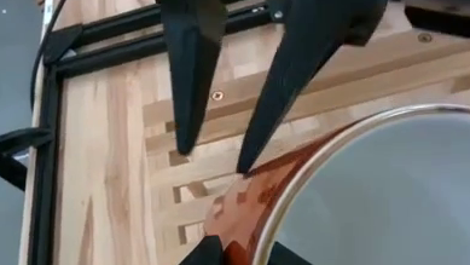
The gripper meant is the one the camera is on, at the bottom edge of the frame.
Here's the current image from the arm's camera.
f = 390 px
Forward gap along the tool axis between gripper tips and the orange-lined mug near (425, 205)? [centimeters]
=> 2.1 cm in the pointing direction.
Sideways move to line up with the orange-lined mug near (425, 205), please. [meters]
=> Approximately 0.062 m right.
